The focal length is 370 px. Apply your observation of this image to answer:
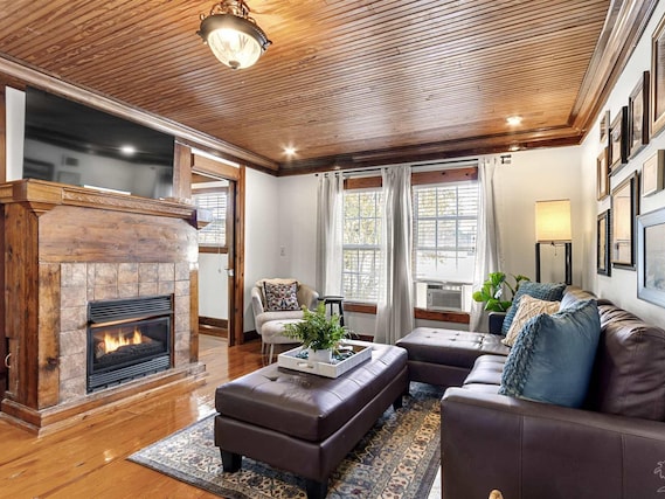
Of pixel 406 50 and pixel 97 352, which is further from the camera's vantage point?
pixel 97 352

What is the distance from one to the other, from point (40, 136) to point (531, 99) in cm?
402

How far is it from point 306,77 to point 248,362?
299 centimetres

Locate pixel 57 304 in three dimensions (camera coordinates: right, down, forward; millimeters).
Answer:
(-1943, 389, 2696)

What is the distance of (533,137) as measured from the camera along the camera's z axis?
159 inches

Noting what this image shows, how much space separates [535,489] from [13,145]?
3.82m

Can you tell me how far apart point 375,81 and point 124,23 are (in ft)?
5.63

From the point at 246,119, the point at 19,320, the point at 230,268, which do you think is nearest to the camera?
the point at 19,320

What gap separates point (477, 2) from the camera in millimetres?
1965

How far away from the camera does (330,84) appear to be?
9.86 feet

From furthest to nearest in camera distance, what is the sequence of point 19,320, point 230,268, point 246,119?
point 230,268, point 246,119, point 19,320

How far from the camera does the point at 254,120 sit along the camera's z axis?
12.7ft

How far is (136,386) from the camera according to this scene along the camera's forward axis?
3.13 metres

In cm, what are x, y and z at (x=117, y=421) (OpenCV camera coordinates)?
(-155, 124, 274)

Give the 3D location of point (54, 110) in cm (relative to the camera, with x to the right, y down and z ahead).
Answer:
(-216, -108, 296)

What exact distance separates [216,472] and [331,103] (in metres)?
2.96

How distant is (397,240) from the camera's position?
469 centimetres

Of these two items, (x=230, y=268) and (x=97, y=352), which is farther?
(x=230, y=268)

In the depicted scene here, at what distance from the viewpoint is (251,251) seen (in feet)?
17.0

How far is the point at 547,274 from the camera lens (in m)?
3.98

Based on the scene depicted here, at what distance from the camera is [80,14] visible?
2179 mm

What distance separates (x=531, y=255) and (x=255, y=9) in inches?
143

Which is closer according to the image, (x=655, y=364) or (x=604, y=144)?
(x=655, y=364)
